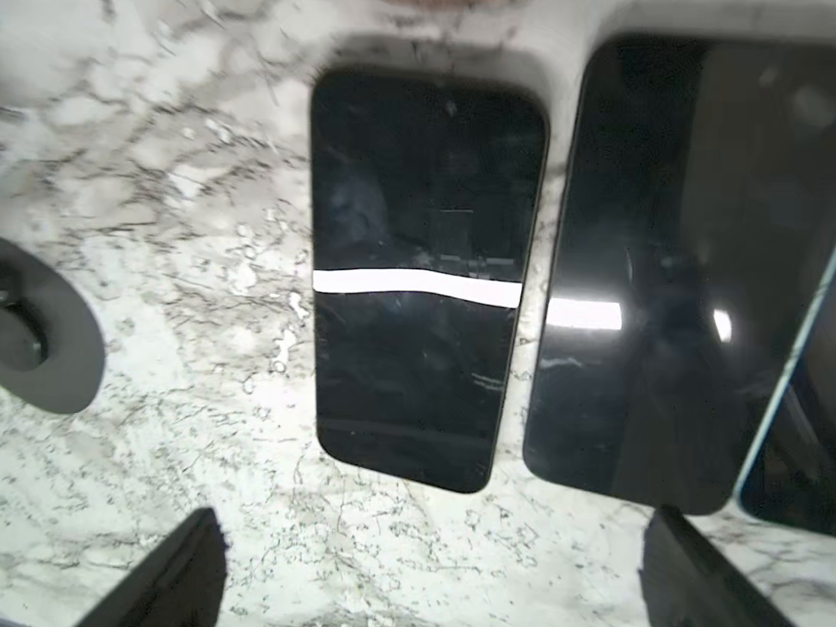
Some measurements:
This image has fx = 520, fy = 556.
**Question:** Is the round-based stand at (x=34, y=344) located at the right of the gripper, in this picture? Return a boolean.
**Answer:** false

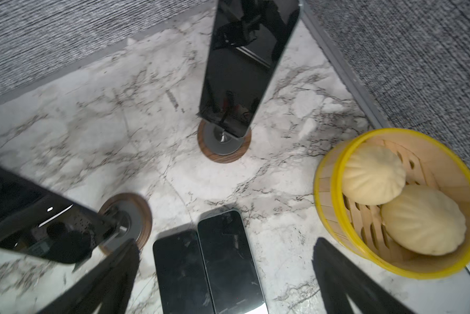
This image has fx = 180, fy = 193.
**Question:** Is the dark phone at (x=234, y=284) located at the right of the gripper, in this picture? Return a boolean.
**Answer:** true

